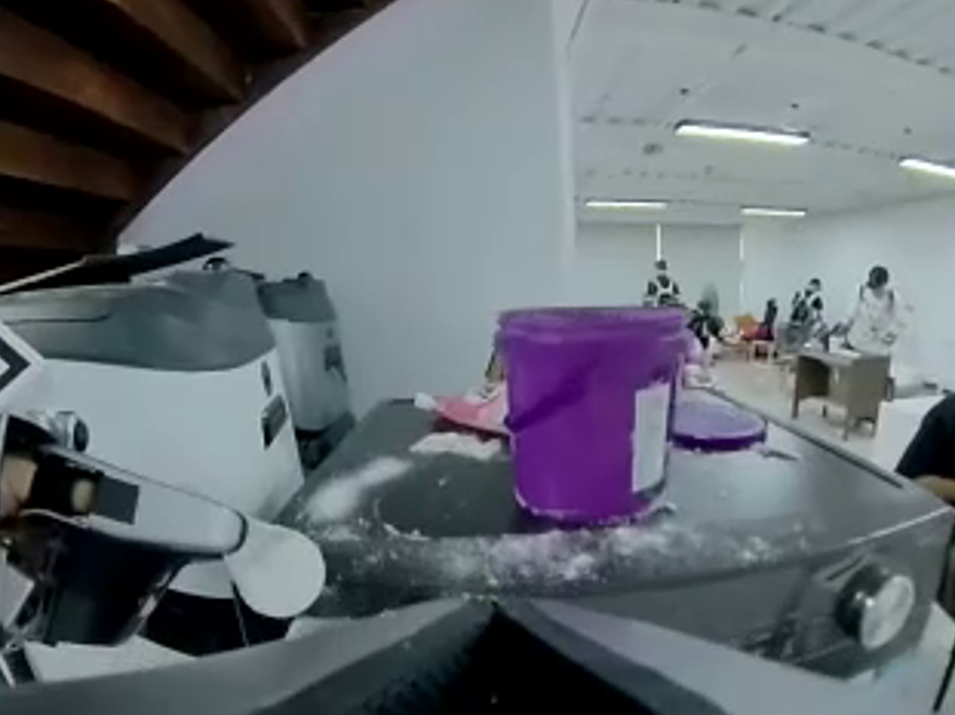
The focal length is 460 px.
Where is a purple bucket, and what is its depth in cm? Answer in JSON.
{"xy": [591, 372], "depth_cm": 32.6}
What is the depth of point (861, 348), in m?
3.780
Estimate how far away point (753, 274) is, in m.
5.331
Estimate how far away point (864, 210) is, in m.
4.496
